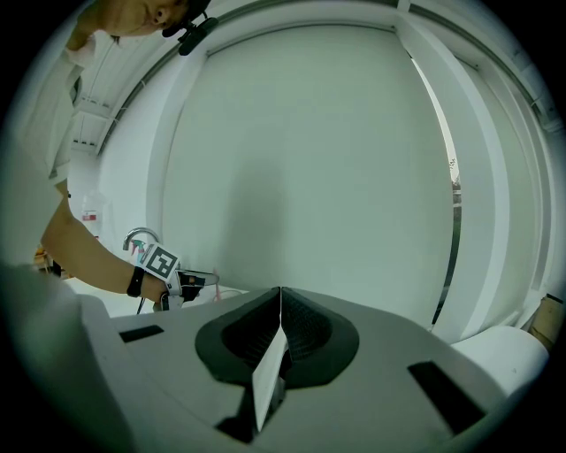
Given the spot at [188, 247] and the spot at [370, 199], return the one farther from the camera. The spot at [188, 247].
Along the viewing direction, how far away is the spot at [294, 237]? Estimated at 50.0 centimeters.
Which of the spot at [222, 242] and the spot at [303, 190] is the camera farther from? The spot at [222, 242] lies farther out.
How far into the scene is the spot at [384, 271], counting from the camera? Around 42.5 centimeters.
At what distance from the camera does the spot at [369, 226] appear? Roughly 43.4 centimeters from the viewpoint.
